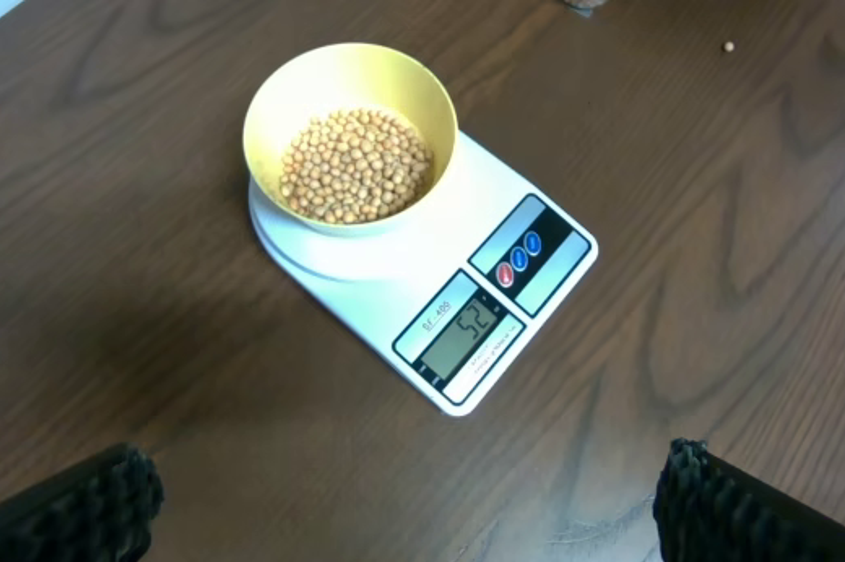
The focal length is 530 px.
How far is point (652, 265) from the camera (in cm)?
35.8
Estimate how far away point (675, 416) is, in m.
0.325
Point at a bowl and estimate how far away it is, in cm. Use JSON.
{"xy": [351, 73], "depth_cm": 32.1}
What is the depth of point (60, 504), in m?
0.069
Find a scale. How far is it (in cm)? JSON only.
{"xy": [446, 289], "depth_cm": 32.8}
